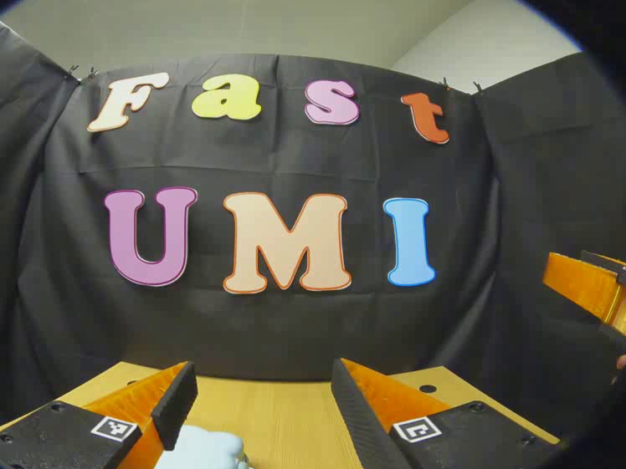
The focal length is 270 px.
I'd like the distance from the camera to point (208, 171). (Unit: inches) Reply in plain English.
Point (208, 171) has a depth from the camera of 26.8 in.
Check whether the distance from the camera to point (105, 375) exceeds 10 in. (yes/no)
yes
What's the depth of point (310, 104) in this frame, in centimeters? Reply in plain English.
Relative to the camera, point (310, 104) sits at a depth of 75.8 cm.
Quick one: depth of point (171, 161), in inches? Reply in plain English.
Point (171, 161) has a depth from the camera of 26.2 in.
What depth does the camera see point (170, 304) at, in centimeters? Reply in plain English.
Point (170, 304) appears at a camera distance of 62.5 cm.
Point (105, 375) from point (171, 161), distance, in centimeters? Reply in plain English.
The distance separating point (105, 375) and point (171, 161) is roughly 74.7 cm.
